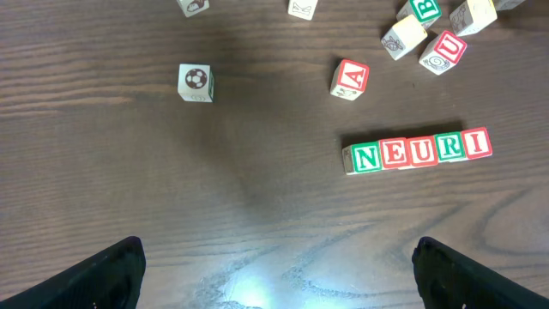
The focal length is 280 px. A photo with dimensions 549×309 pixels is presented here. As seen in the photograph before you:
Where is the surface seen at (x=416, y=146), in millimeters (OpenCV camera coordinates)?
(147, -9, 291)

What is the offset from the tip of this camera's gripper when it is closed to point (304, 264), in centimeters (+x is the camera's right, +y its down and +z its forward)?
(3.1, 8.3, 20.1)

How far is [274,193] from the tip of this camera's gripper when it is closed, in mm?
208

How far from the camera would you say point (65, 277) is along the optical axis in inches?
2.69

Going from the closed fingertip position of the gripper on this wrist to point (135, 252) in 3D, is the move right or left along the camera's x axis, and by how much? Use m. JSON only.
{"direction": "left", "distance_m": 0.046}

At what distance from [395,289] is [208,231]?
212 millimetres

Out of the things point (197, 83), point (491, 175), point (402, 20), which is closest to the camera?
point (197, 83)

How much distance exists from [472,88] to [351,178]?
0.625ft

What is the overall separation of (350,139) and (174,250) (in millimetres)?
224

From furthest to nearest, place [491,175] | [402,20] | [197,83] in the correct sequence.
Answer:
[491,175] > [402,20] > [197,83]

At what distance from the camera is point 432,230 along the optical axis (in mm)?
312

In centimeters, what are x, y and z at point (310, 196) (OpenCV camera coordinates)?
(3.8, 4.6, 30.5)

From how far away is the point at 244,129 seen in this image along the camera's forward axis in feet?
1.010

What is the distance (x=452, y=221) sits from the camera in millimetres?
315

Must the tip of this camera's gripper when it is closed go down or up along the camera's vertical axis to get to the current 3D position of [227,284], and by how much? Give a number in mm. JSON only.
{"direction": "down", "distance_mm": 101}

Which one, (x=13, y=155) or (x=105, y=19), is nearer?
(x=13, y=155)

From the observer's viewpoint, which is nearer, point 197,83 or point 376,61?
point 197,83

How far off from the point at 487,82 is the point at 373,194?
0.204m

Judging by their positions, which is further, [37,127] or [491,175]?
[491,175]

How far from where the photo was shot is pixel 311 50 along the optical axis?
1.068 feet

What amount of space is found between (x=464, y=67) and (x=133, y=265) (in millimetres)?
400

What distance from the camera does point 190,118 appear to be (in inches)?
11.98

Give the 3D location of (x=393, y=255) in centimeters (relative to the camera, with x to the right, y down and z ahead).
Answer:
(12.9, 11.1, 30.5)

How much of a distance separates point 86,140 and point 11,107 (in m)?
0.084

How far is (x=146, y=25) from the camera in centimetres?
31.3

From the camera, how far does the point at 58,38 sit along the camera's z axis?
30.3cm

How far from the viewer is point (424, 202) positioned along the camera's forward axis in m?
0.315
